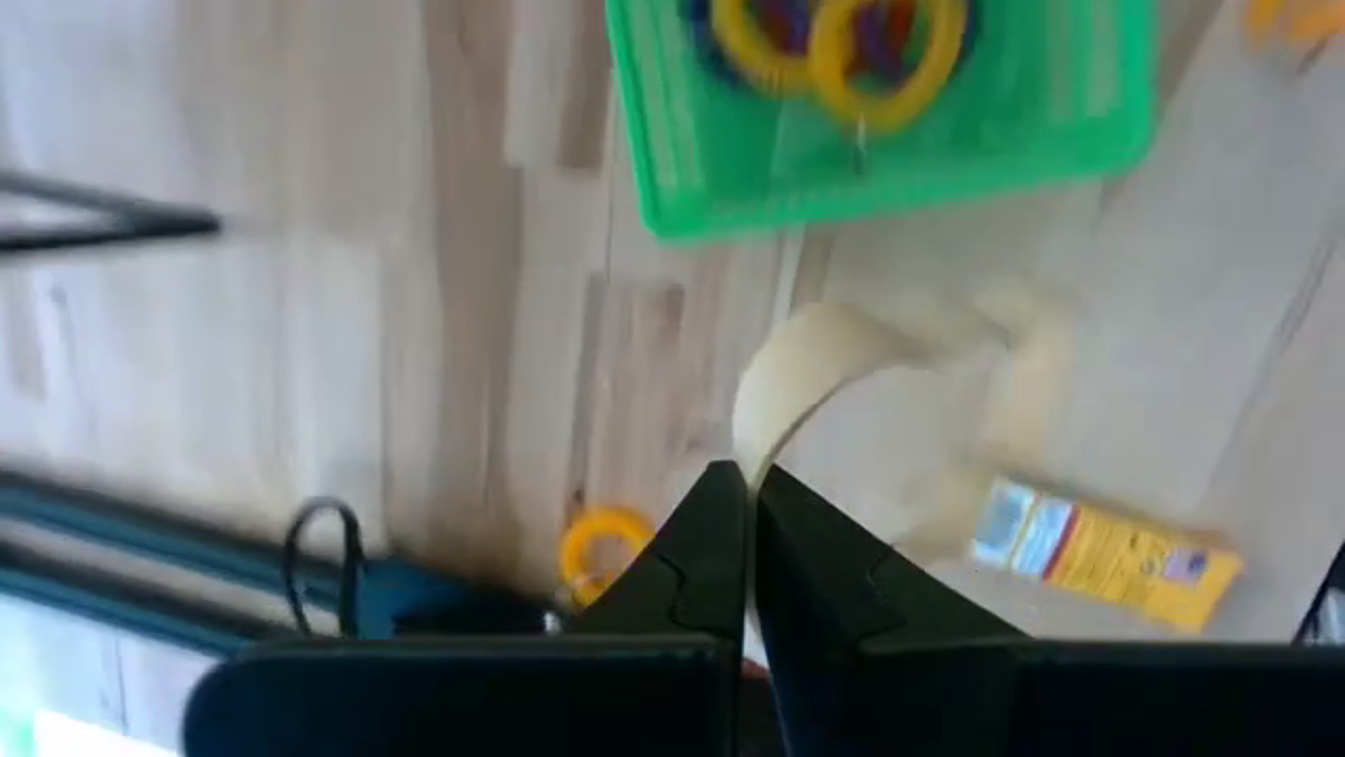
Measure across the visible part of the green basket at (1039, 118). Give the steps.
Real size ≈ 15.3 cm
Edges: (627, 119), (1152, 119)
Size in the image = 1152 - 627 = 525 px
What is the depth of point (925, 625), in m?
0.059
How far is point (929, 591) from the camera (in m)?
0.065
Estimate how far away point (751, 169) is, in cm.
26.8
